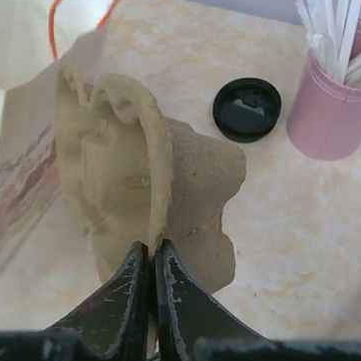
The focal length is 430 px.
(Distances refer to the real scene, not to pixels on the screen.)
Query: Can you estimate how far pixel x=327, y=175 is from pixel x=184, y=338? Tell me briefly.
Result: Just about 56.1 centimetres.
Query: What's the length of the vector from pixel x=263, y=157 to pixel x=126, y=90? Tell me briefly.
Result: It's about 47.7 centimetres.
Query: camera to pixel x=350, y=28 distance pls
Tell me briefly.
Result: Depth: 50.0 centimetres.
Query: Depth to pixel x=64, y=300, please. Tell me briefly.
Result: About 53.4 centimetres from the camera.
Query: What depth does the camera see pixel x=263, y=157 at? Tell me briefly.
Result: Somewhere near 61.0 centimetres.
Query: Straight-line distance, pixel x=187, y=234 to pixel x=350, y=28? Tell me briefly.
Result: It comes to 43.0 centimetres.
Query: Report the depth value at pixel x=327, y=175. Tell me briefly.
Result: Looks like 59.4 centimetres.
